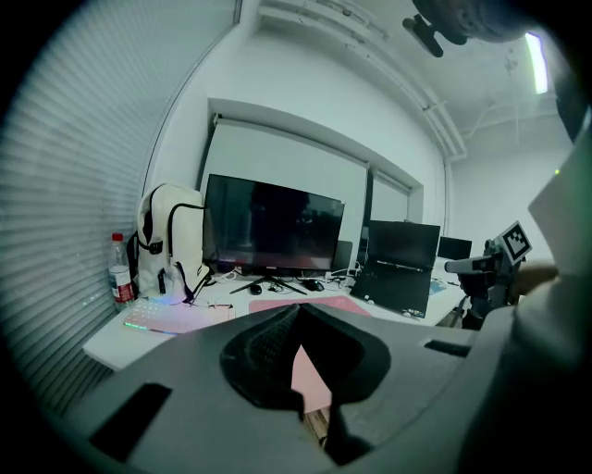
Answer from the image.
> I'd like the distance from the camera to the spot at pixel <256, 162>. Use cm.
That's 84.2 centimetres.
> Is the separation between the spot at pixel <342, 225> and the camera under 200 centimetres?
yes
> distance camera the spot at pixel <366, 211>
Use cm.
124.4 centimetres from the camera.
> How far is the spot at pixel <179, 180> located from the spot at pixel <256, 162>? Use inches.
Roughly 18.8 inches.
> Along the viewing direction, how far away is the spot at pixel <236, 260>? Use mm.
Its depth is about 562 millimetres.
